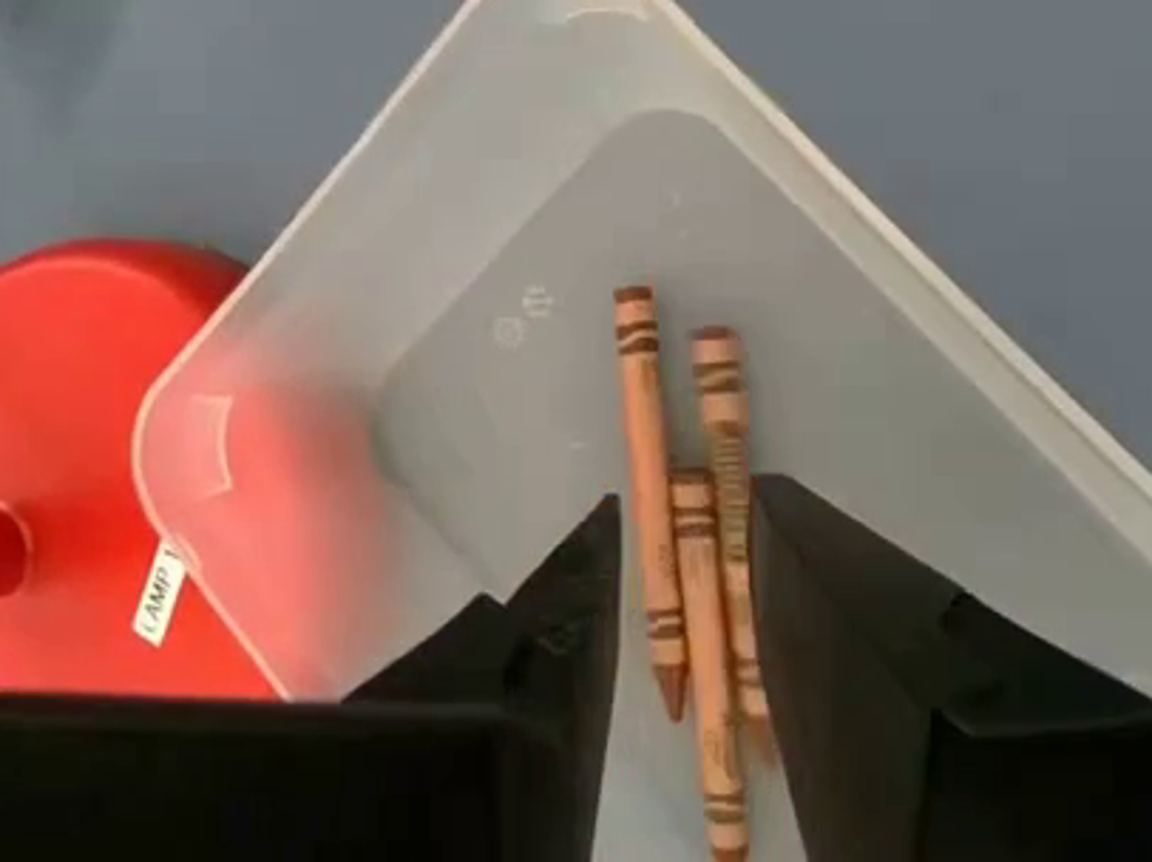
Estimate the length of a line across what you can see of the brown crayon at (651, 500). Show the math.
Physical size: about 9.4 cm
Edge pixels: (632, 287), (671, 719)
Size in pixels = sqrt((671 - 632)^2 + (719 - 287)^2) = 434 px
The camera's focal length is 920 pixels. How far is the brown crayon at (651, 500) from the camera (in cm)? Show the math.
Distance from the camera = focal length * physical size / size in pixels = 920 * 9.4 / 434 = 19.9 cm
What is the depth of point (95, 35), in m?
0.257
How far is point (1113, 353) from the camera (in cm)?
17.4
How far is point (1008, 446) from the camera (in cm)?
18.0
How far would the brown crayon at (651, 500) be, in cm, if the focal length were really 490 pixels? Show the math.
Distance from the camera = focal length * physical size / size in pixels = 490 * 9.4 / 434 = 10.6 cm
